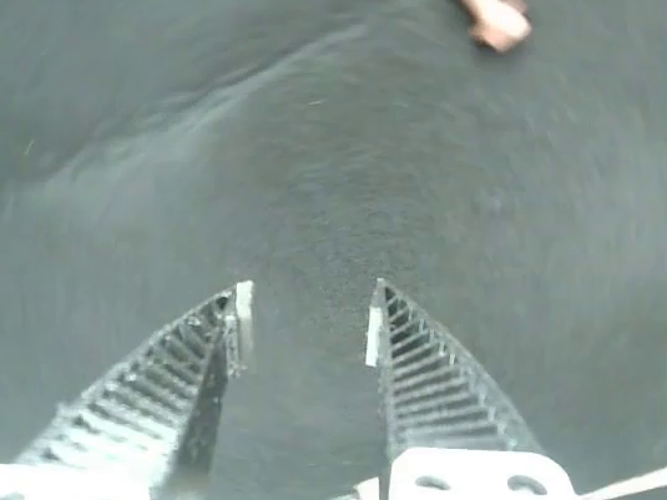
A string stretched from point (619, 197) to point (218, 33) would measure 6.7 inches.
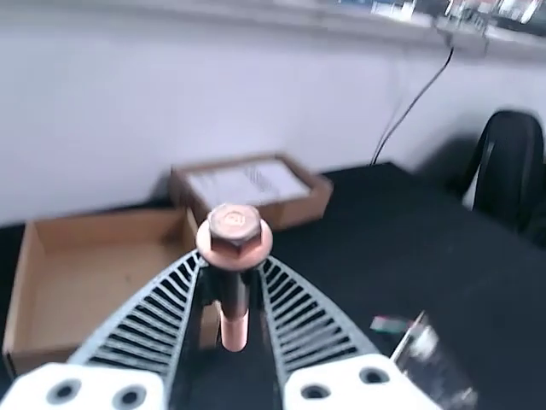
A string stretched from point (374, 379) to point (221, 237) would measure 1.9 inches.
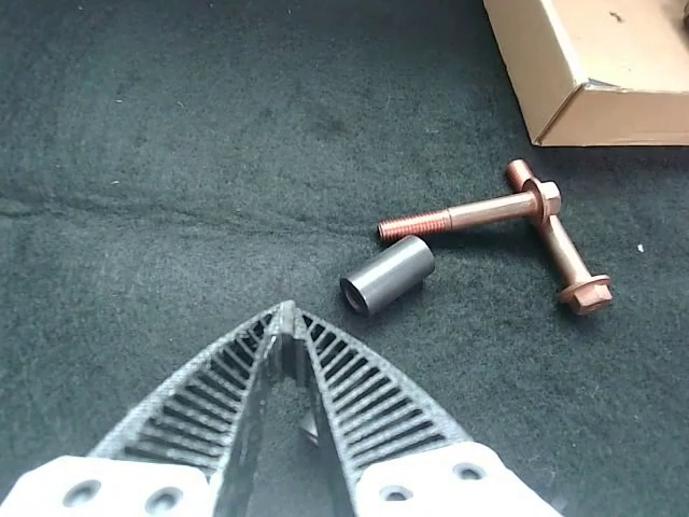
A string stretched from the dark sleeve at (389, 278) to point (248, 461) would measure 3.7 inches.
